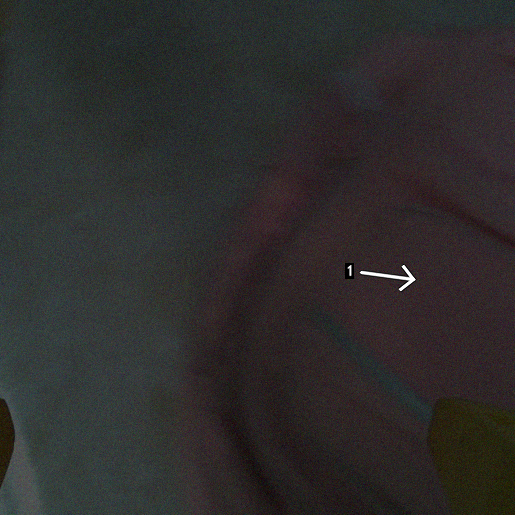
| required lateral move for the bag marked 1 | Right. |
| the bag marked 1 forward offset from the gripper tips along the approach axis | 0.138 m. |
